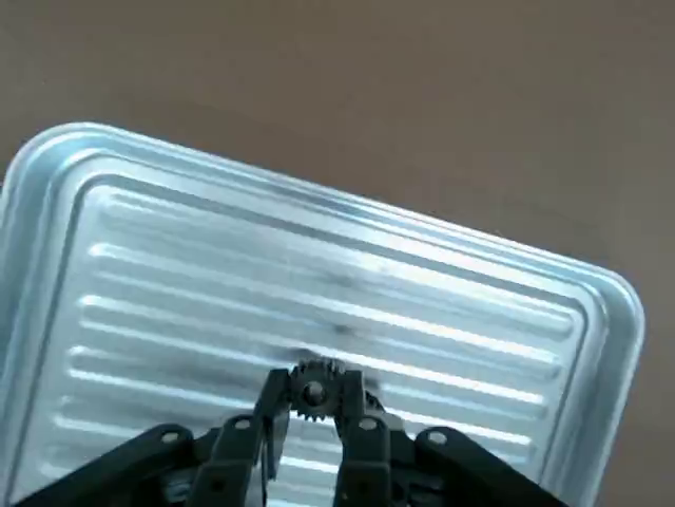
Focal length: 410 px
<question>the small dark toothed gear located at (313, 378) vs pixel (519, 279), which is further away</question>
<answer>pixel (519, 279)</answer>
<question>Would pixel (441, 81) be farther from the viewpoint than pixel (657, 377)?</question>
<answer>No.</answer>
<question>distance camera pixel (148, 404)
I need it in m. No need to be exact.</question>
<answer>0.16</answer>
<question>Checking: how far is pixel (231, 143) from my camera right now? I need it in m. No need to be exact.</question>
<answer>0.16</answer>
<question>Give the depth of pixel (603, 131) relative to the camera. I need it in m. No need to be exact.</question>
<answer>0.18</answer>
<question>What's the distance to pixel (266, 97) from the camera position? I need it in m. No need to be exact.</question>
<answer>0.16</answer>
<question>Distance of pixel (231, 143) relative to the small dark toothed gear located at (313, 378)? I need it in m. No need to be exact.</question>
<answer>0.09</answer>
